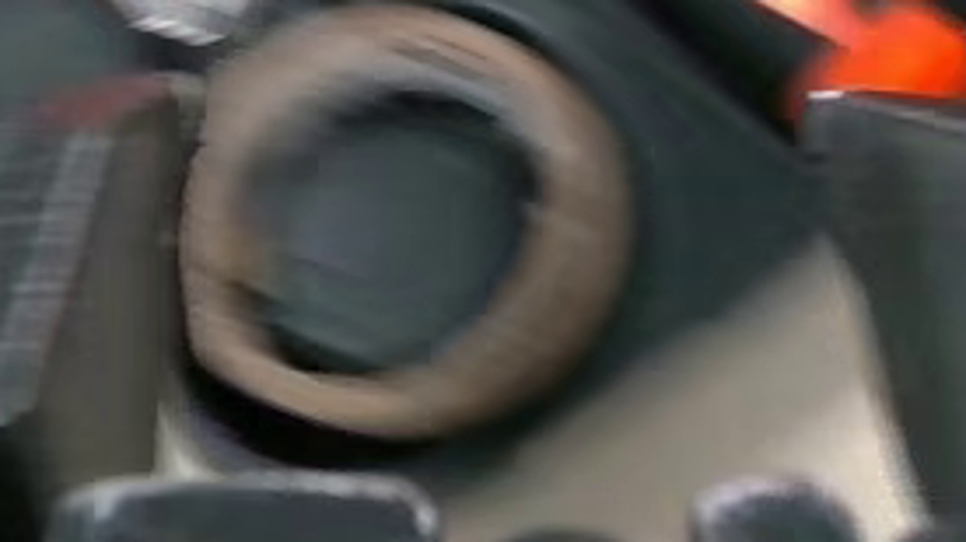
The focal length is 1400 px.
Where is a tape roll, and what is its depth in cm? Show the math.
Pixel: (355, 57)
Opposite edges: (358, 436), (456, 14)
Size in the image = sqrt((456 - 358)**2 + (436 - 14)**2) = 433 px
Real size ~ 5.2 cm
Distance from the camera = focal length * real size / size in the image = 1400 * 5.2 / 433 = 16.8 cm
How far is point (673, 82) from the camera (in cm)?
16.4
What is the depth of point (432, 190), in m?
0.168
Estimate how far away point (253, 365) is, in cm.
15.7
